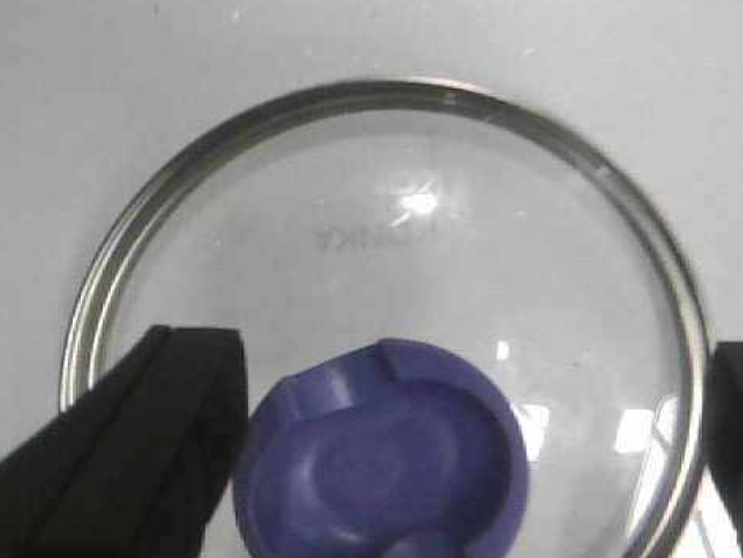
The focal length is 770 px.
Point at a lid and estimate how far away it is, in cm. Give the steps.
Pixel: (351, 214)
Opposite edges: (156, 174), (694, 487)
Size in the image = sqrt((694 - 156)^2 + (487 - 174)^2) = 622 px
True size: about 16.9 cm
Distance = focal length * true size / size in the image = 770 * 16.9 / 622 = 20.9 cm
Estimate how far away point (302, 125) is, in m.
0.209
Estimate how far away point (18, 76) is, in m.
0.205
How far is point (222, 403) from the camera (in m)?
0.094
